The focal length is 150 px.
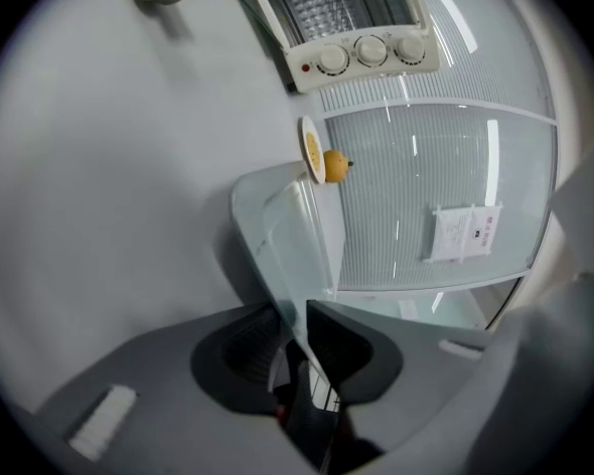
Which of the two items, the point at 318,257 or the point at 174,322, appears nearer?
the point at 174,322

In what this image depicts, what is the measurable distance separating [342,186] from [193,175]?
731 mm

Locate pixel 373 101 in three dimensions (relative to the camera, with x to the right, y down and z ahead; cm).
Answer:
(33.1, -58.1, 46.7)

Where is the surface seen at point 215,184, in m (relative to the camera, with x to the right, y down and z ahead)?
(-0.053, -0.034, 0.089)

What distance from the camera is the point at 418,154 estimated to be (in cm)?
52.0

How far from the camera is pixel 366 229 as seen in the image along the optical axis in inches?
30.72

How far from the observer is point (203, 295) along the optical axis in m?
0.077

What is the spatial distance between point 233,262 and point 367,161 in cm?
73.4

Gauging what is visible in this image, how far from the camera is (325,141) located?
19.72 inches

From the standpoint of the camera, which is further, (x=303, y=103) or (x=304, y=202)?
(x=303, y=103)

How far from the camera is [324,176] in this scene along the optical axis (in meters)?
0.344

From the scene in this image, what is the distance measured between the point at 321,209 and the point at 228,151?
266 millimetres

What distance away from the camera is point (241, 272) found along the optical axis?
0.350 ft

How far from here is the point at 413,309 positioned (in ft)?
4.673

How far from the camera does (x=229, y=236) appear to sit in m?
0.098

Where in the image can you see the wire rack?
[337,3]

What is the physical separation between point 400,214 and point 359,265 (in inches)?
15.12

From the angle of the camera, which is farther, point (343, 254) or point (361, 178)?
point (343, 254)
